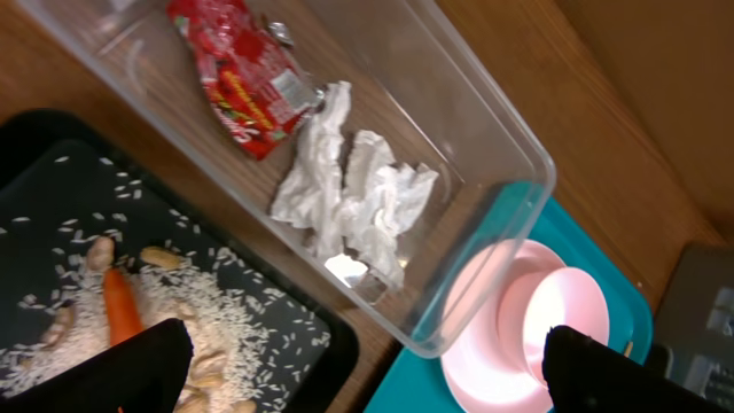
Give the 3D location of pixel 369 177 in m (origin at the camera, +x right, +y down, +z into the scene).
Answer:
(0.001, -0.025, 0.308)

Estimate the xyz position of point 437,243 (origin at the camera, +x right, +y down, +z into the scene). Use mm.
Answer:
(68, 35, 366)

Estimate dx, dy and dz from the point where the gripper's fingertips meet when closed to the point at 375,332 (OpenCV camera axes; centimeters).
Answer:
(0.8, 7.9, 24.3)

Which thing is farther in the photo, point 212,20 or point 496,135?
point 496,135

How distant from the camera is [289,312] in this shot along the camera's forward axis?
305mm

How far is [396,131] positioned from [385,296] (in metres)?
0.154

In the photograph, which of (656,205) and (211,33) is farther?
(656,205)

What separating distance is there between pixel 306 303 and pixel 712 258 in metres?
0.543

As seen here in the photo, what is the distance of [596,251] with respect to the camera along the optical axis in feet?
1.421

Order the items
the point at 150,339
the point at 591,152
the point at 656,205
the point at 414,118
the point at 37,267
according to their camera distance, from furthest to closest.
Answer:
the point at 656,205
the point at 591,152
the point at 414,118
the point at 37,267
the point at 150,339

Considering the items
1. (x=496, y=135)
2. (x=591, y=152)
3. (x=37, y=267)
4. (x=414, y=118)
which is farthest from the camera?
(x=591, y=152)

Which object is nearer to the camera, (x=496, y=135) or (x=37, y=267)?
(x=37, y=267)

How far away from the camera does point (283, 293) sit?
0.996ft

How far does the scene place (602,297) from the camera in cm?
37.6

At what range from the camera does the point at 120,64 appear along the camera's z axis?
265mm

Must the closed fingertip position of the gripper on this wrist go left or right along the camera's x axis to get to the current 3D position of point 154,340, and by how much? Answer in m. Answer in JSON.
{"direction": "left", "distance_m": 0.046}

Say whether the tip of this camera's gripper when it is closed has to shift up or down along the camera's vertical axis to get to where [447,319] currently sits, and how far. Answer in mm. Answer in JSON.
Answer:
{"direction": "down", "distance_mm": 50}

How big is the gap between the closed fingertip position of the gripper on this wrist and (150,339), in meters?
0.049

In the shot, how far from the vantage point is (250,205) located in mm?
212

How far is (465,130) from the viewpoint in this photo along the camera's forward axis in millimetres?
327

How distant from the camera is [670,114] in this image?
1.514 ft

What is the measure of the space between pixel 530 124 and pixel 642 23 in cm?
15.8

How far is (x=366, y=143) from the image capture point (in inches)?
12.37

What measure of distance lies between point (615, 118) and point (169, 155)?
51.8 centimetres

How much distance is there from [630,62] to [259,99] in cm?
43.8

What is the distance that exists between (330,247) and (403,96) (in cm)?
15.3

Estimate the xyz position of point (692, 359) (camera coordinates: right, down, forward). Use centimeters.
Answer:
(38.4, 18.0, 43.8)
